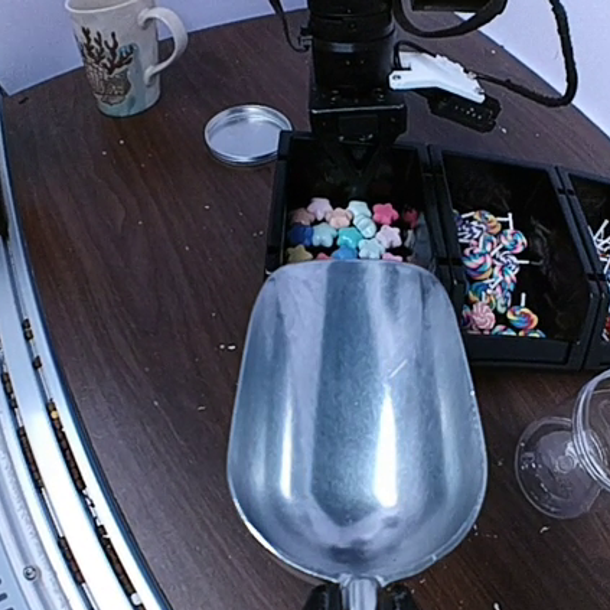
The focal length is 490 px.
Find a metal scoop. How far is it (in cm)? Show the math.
Pixel: (356, 454)
Endpoints: (228, 476), (486, 476)
Apparent size = 486 - 228 = 258 px
True size ≈ 5.7 cm
Distance = focal length * true size / apparent size = 490 * 5.7 / 258 = 10.8 cm
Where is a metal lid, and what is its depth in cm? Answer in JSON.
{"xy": [241, 136], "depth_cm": 45.9}
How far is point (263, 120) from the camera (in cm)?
47.2
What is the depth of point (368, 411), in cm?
12.2
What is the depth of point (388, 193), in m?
0.412
